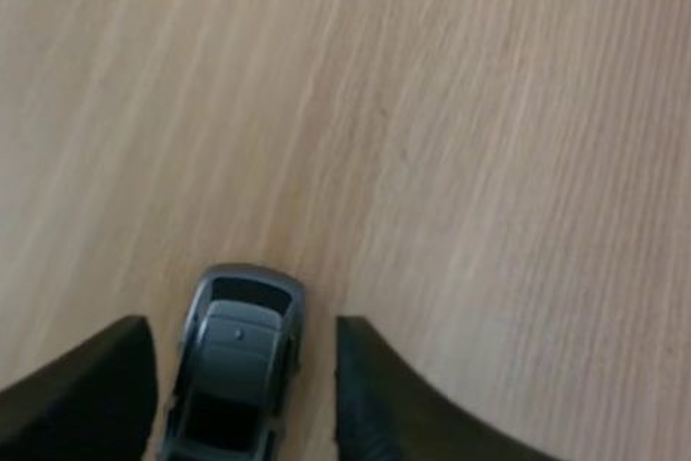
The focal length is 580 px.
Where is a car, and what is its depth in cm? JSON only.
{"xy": [240, 340], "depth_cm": 12.0}
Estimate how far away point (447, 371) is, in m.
0.146
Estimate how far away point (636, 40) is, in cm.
16.7
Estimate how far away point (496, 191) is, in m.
0.155
